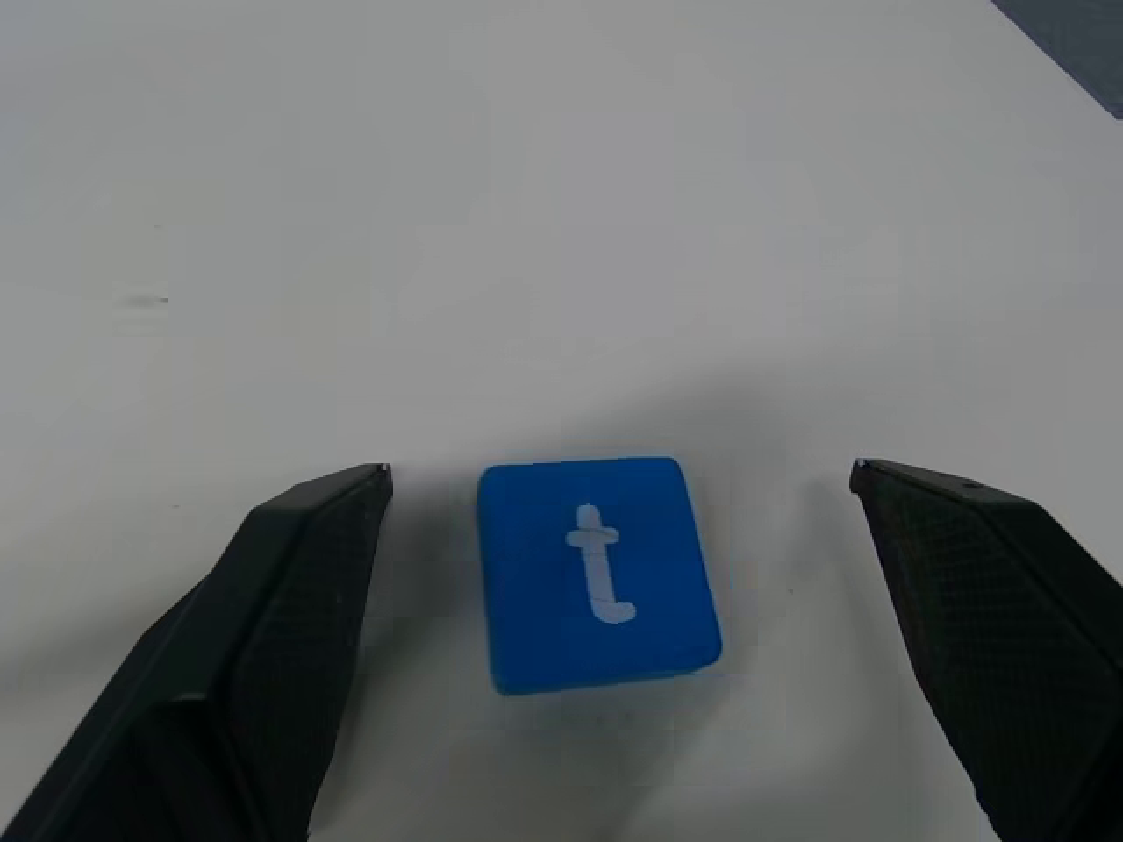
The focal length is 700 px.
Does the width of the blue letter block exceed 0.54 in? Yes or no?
Yes.
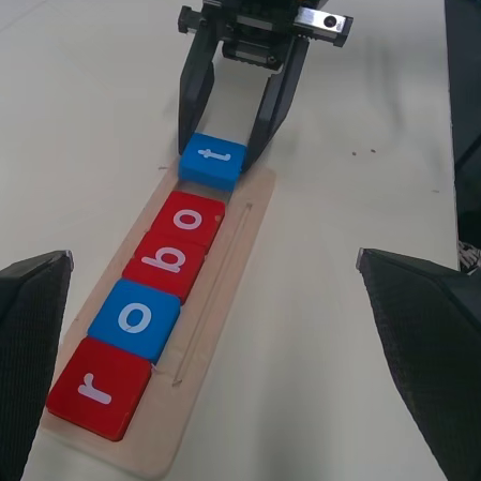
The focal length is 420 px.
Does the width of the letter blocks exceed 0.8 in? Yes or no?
Yes.
